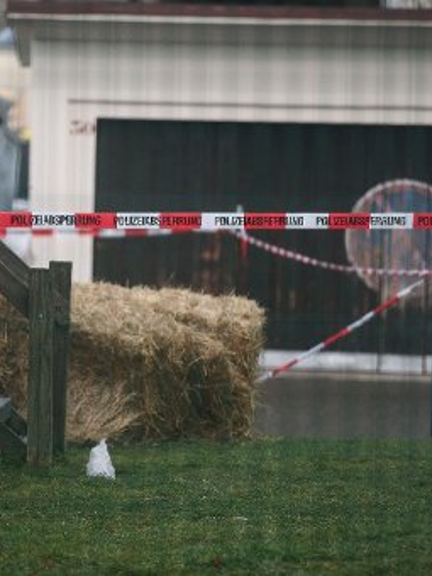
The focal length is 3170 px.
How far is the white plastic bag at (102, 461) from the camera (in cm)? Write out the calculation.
Opposite edges: (101, 439), (101, 477)
True span ≈ 19.9 cm
Span in pixels = 477 - 439 = 38 px
Distance from the camera = focal length × true span / span in pixels = 3170 × 19.9 / 38 = 1660.1 cm
